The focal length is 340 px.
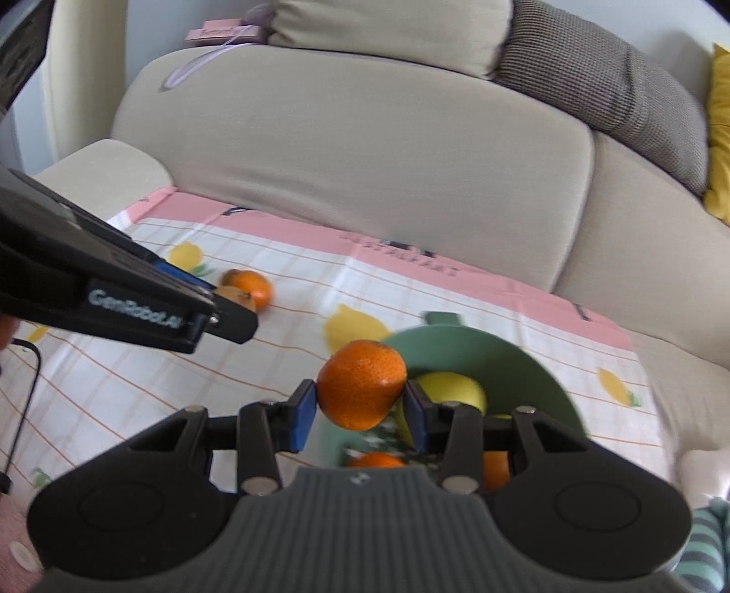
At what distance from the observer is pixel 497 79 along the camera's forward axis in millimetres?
476

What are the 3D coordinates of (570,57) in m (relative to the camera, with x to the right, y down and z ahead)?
(0.360, -0.426, 0.382)

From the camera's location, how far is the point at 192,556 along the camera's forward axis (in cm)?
3.6

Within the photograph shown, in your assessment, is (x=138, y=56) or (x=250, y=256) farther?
(x=138, y=56)

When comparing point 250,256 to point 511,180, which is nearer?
point 250,256

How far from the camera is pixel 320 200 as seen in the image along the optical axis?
542 millimetres

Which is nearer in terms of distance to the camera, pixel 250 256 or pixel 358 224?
pixel 250 256

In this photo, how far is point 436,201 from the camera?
50.7cm

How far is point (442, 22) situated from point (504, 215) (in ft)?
1.17

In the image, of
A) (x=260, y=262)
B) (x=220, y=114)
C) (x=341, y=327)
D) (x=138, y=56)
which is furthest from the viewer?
(x=138, y=56)

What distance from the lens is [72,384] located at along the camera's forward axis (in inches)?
9.49

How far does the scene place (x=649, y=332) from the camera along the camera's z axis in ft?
1.61

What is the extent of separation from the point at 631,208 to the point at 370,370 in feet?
1.93

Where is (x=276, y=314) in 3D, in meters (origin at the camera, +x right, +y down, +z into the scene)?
(-0.088, 0.008, 0.353)

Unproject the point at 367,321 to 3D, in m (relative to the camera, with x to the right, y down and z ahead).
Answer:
(0.008, 0.017, 0.367)

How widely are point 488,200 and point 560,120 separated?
0.683 ft

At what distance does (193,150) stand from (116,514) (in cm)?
67.5

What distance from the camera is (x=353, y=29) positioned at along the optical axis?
448 mm

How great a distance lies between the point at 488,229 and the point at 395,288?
205mm

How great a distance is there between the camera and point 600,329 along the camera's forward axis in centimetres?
43.6

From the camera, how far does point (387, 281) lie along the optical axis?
0.43m

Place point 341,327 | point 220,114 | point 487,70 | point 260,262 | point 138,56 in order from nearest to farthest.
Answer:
1. point 341,327
2. point 260,262
3. point 487,70
4. point 220,114
5. point 138,56

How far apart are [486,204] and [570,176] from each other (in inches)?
6.21
